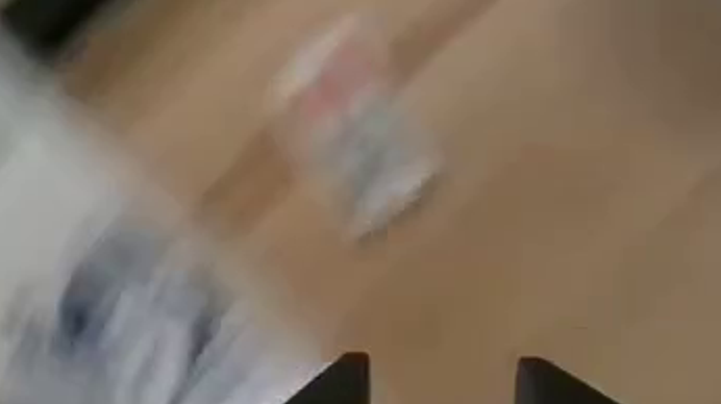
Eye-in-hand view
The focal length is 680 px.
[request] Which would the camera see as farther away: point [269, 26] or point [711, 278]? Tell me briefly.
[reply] Point [269, 26] is further away.
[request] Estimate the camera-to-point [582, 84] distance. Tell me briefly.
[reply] Depth: 0.218m.
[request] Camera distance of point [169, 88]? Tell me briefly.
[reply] Close to 0.241m.
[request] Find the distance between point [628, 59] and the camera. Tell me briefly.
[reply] That's 0.217m.
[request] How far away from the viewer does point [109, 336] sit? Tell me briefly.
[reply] It's roughly 0.229m from the lens.
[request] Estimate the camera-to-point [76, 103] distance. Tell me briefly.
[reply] Looks like 0.245m.
